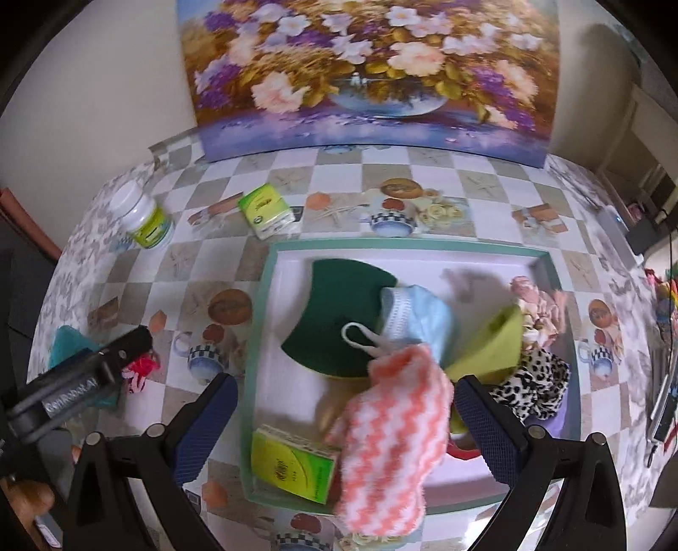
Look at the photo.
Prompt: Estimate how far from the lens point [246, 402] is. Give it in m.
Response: 0.190 meters

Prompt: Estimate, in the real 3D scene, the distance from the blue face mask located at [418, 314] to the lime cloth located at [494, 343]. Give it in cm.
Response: 6.2 centimeters

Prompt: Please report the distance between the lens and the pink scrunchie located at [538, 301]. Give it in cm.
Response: 17.7 centimeters

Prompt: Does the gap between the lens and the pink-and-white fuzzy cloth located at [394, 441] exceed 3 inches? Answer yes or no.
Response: Yes

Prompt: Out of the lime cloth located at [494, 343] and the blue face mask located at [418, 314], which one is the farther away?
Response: The blue face mask

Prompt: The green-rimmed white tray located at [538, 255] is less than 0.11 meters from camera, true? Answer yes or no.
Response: No

